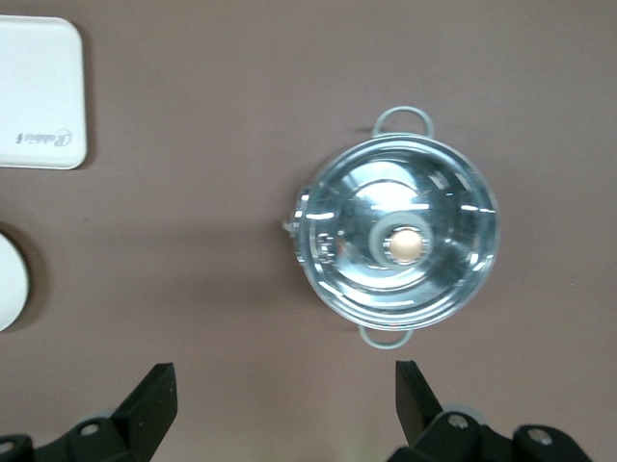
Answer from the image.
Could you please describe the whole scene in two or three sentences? A shiny round pot with two loop handles and a lid with a pale round knob sits on a plain brownish surface, seen from above. At the left edge are a white item with rounded corners and a small grey logo, and a plain white rounded item, both partly out of view. Two black gripper fingers reach in from the bottom of the picture.
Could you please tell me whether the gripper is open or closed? The gripper is open.
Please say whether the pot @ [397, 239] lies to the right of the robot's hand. yes
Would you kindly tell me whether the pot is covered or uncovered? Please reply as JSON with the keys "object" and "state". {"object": "pot", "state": "covered"}
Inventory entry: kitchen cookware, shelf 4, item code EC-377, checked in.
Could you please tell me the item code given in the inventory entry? The item code is EC-377.
